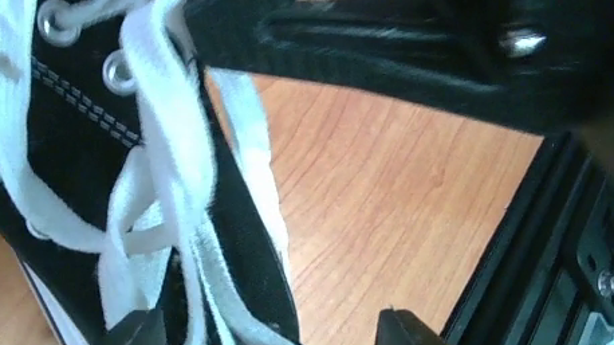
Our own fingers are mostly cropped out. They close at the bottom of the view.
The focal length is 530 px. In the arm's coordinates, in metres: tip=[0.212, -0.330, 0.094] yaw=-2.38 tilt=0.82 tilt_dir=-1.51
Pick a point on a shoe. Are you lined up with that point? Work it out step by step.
Shoe: pixel (15, 30)
Spot straight below the gripper: (180, 316)
Offset right in the picture ~ -0.042 m
Offset up in the picture ~ 0.060 m
Picture right, in the arm's axes = (cos(yaw), sin(yaw)) = (cos(-2.38), sin(-2.38)) = (-0.724, -0.690)
Picture up, in the arm's axes = (-sin(yaw), cos(yaw)) = (0.690, -0.724)
Move = offset right * picture right + offset up * picture up = -0.042 * (-0.724, -0.690) + 0.060 * (0.690, -0.724) = (0.072, -0.014) m
New position = tip + move = (0.212, -0.330) + (0.072, -0.014) = (0.284, -0.344) m
Length of the move = sqrt(0.072**2 + (-0.014)**2) = 0.073 m
Lined up (within 0.02 m)? 0.073 >= 0.02, so no
